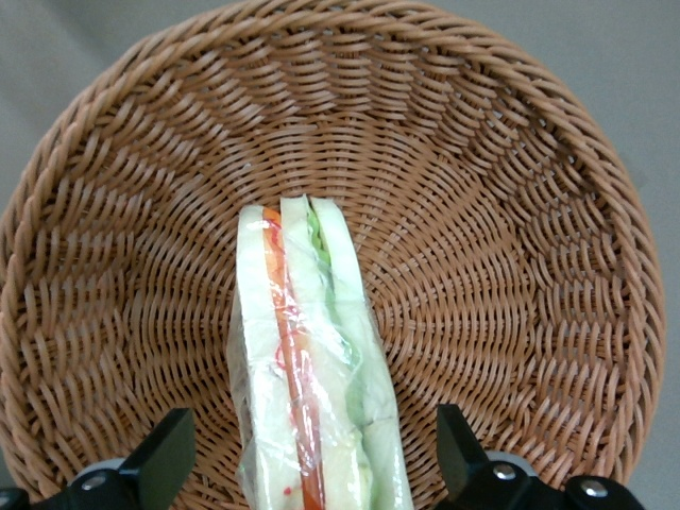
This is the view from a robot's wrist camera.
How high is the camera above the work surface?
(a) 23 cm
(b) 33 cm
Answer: a
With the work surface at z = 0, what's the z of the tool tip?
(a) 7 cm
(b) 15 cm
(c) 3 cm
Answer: a
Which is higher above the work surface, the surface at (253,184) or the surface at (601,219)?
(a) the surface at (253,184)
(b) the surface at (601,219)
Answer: b
